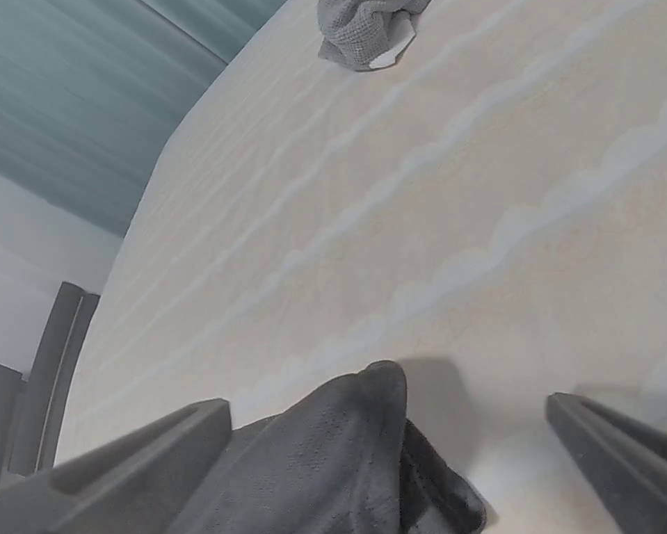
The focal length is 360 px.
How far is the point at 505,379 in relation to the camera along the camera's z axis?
115 millimetres

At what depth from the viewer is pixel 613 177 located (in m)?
0.106

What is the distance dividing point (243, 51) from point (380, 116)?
1.101 m

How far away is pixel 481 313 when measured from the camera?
0.431ft

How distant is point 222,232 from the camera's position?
38.0cm

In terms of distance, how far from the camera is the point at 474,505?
0.105 m

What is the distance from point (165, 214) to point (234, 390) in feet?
1.764

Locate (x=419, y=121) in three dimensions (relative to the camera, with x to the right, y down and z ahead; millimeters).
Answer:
(51, -89, 204)

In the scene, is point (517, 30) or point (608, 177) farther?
point (517, 30)

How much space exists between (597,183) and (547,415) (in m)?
0.085

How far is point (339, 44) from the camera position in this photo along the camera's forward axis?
261mm

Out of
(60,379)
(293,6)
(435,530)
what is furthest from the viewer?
(60,379)

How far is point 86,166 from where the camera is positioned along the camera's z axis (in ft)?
6.394

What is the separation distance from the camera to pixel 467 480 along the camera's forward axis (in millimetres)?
111

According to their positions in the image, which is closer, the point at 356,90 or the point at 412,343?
the point at 412,343

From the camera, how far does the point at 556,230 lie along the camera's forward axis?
0.388 feet

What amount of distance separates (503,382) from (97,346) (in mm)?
868

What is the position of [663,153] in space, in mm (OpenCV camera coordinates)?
(117, -38, 92)

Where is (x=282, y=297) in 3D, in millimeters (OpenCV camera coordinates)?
(-34, 21, 241)

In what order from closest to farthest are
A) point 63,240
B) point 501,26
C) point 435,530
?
1. point 435,530
2. point 501,26
3. point 63,240

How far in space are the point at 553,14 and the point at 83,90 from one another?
210.1 cm

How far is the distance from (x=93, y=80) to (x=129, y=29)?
1.199 ft

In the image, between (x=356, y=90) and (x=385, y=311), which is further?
(x=356, y=90)
